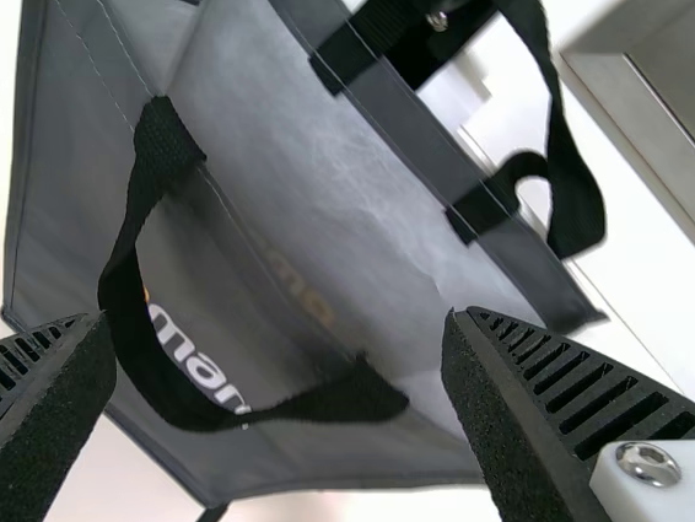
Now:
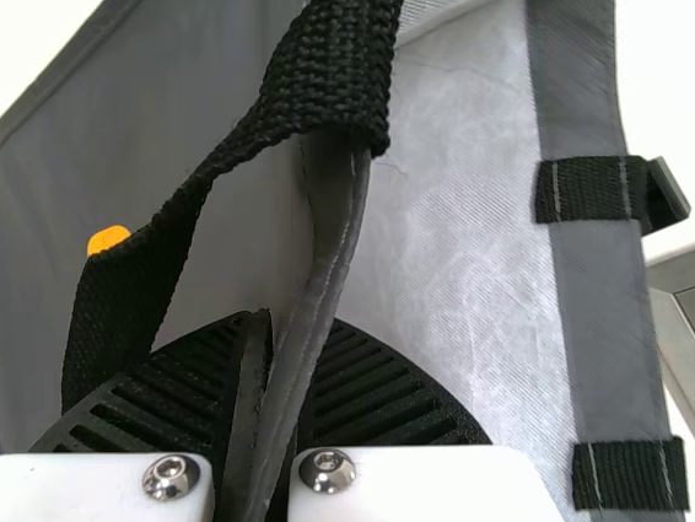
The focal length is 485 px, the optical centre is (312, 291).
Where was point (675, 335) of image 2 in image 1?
[636, 107]
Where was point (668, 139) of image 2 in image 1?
out of view
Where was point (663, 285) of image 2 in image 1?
[612, 47]
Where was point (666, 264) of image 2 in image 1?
[611, 17]
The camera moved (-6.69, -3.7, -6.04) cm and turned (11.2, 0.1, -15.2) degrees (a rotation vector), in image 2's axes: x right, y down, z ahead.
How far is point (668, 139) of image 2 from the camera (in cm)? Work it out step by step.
In image 1: out of view, so can't triangulate
Estimated depth ≈ 37.5 cm
